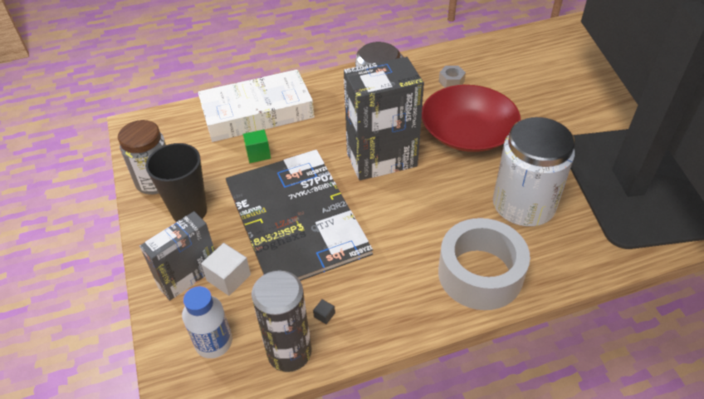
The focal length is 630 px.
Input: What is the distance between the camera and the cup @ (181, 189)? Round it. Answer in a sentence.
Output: From the lens, the cup @ (181, 189) is about 81 centimeters away.
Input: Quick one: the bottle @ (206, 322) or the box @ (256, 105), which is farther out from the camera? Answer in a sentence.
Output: Of the two, the box @ (256, 105) and the bottle @ (206, 322), the farther is the box.
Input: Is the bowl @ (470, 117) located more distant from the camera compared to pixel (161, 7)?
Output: no
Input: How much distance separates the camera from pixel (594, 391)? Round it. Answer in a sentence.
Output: Looking through the camera, pixel (594, 391) is about 142 centimeters away.
